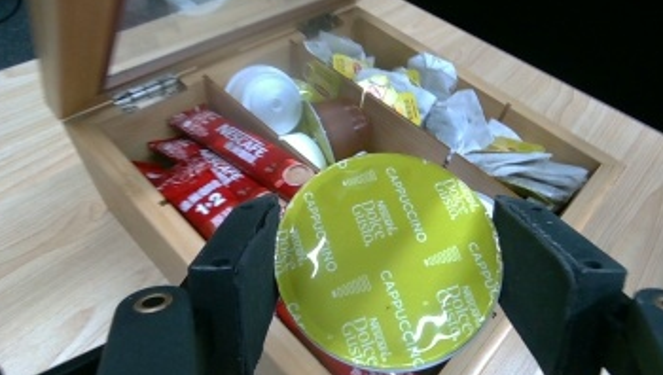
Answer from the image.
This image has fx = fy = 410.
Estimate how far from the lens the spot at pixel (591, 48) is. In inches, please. I'd estimate 31.5 inches.
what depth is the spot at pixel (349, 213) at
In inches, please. The depth is 3.4 inches.
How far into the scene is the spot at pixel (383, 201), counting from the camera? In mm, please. About 88 millimeters.
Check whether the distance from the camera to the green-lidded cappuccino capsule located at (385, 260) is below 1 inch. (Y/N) N
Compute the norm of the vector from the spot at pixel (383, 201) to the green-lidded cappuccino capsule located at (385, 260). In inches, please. About 0.5 inches apart.
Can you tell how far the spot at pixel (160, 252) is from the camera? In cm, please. 21.0 centimeters, roughly.
